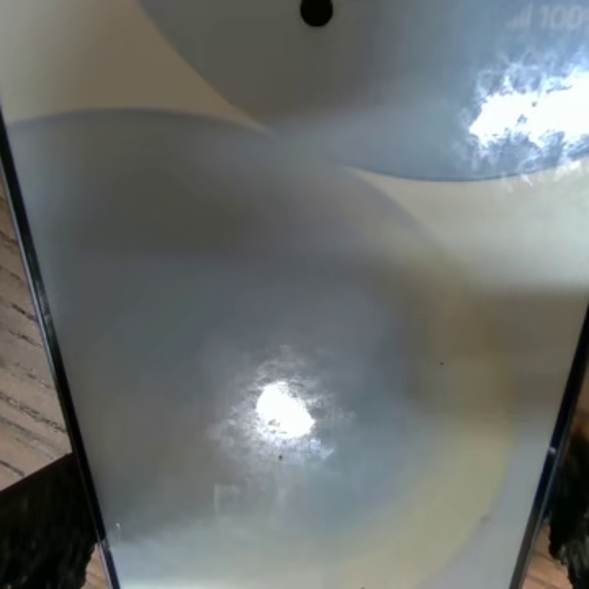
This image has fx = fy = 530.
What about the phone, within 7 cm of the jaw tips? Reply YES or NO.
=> YES
